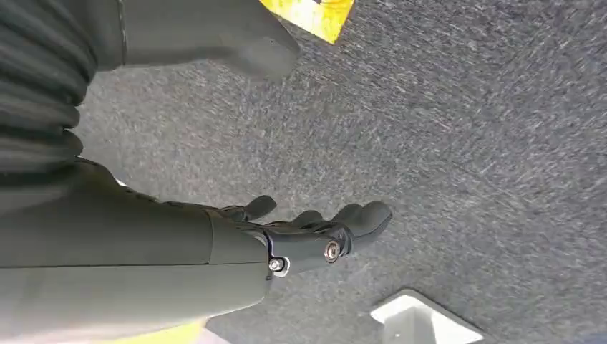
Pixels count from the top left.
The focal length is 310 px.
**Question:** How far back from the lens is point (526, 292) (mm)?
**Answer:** 889

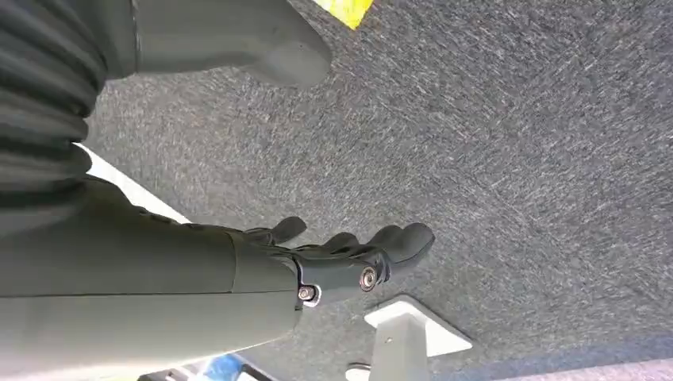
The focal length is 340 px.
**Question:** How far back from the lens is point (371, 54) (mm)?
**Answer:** 693

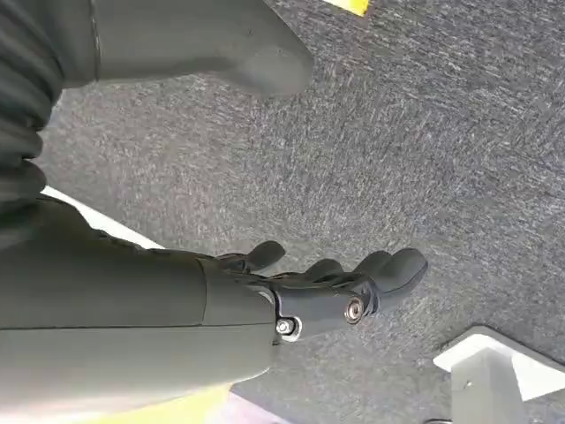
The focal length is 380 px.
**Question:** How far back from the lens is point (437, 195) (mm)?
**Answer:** 808

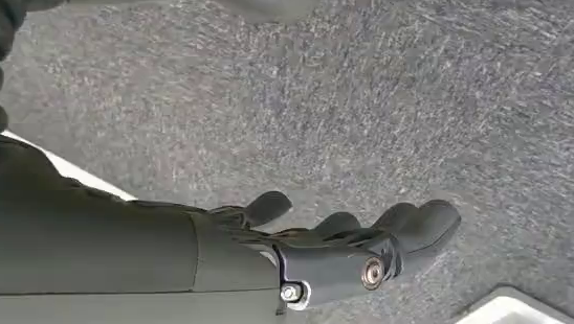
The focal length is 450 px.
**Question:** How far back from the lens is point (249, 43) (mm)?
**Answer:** 891

